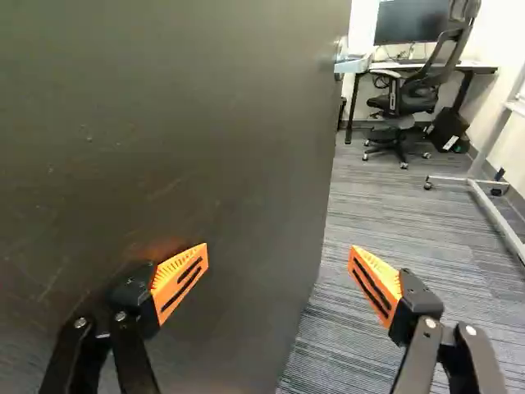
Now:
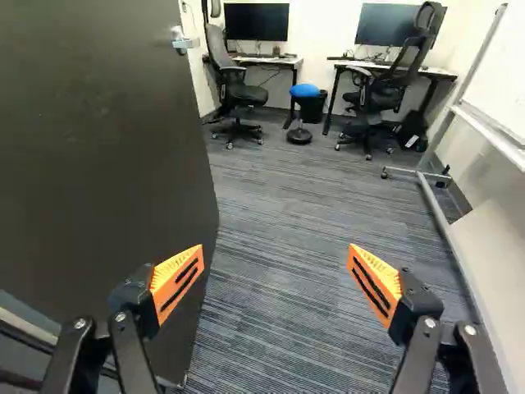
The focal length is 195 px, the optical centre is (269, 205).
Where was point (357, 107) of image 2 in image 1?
[386, 113]
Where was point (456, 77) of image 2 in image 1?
[496, 68]
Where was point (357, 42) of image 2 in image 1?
[376, 43]
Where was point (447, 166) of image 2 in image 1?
[501, 169]
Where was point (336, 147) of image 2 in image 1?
[364, 157]
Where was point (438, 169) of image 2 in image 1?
[489, 174]
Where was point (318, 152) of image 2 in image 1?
[344, 164]
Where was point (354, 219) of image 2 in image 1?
[404, 245]
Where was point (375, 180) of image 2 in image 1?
[417, 193]
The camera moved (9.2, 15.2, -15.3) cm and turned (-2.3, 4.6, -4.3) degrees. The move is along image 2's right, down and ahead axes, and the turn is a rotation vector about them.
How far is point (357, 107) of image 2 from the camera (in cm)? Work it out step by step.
In image 1: (386, 113)
Lens distortion: small
Without the rotation = (386, 113) rotated by (2.3, -4.6, 4.3) degrees = (374, 116)
Parallax in x = 374 - 357 = 17 px
Pixels from centre = 374 - 269 = 105 px
Depth = (focal length * move right - pixels from centre * move ahead) / parallax = (195 * 9.2 - 105 * (-15.3)) / 17 = (1794 - (-1606.5)) / 17 = 3400.5 / 17 = 200.0 cm
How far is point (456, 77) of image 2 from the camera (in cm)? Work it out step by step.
In image 1: (496, 68)
Lens distortion: too large to triangulate
Depth by eye: about 193.0 cm
